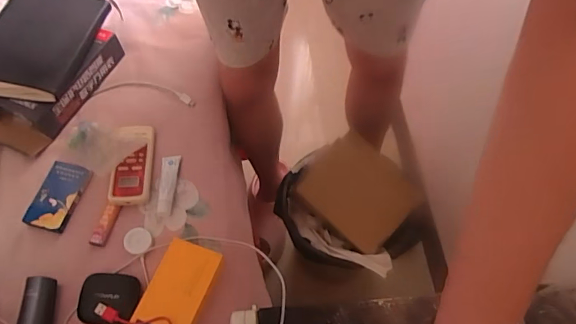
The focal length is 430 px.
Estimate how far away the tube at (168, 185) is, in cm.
60.8
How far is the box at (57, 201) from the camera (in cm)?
60.7
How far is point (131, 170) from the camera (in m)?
0.61
